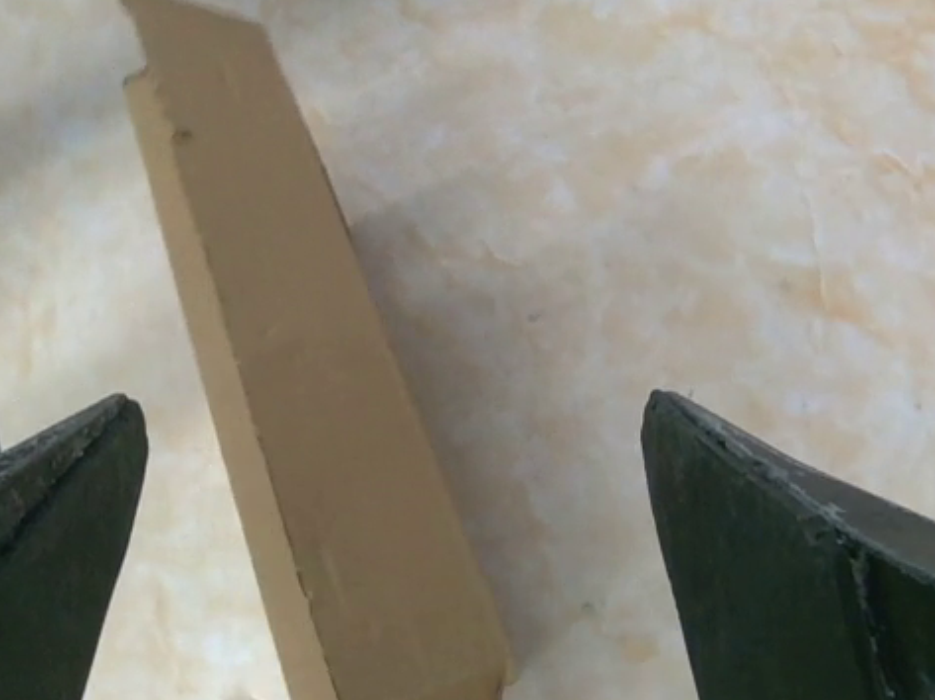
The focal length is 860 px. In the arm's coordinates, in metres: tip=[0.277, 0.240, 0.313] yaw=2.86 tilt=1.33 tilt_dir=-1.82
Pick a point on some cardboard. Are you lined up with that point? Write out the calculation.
Cardboard: at (370, 582)
Where the gripper would land, going straight down: (452, 536)
Offset right in the picture: about -0.019 m
Offset up in the picture: about -0.016 m
Picture right, in the arm's axes = (cos(yaw), sin(yaw)) = (cos(2.86), sin(2.86)) = (-0.961, 0.278)
Picture up, in the arm's axes = (-sin(yaw), cos(yaw)) = (-0.278, -0.961)
Move = offset right * picture right + offset up * picture up = -0.019 * (-0.961, 0.278) + (-0.016) * (-0.278, -0.961) = (0.023, 0.010) m
Goal = tip + move = (0.277, 0.240) + (0.023, 0.010) = (0.300, 0.250) m
Length of the move = sqrt(0.023^2 + 0.010^2) = 0.025 m
Lined up (within 0.02 m)? 0.025 >= 0.02, so no
